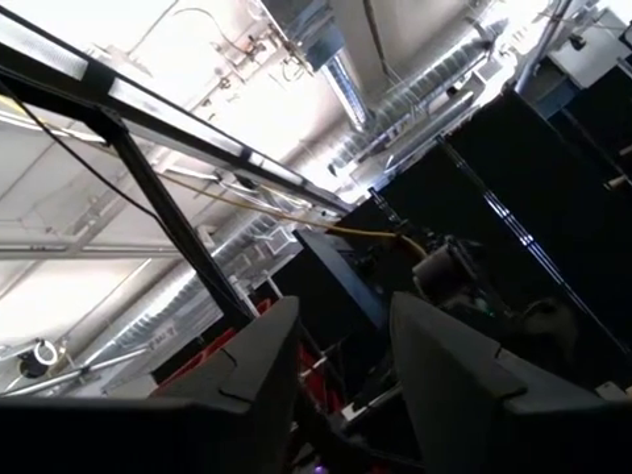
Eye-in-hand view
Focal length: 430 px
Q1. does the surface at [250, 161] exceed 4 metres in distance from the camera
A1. no

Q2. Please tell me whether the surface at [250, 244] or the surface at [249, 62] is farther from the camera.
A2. surface at [250, 244]

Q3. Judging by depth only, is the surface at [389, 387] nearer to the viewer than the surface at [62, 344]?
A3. yes

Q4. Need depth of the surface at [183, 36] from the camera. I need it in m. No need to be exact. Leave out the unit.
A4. 2.5

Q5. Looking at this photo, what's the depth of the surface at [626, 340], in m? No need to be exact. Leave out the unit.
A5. 2.8

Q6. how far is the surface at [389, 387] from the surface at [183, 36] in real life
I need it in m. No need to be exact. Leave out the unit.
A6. 2.2

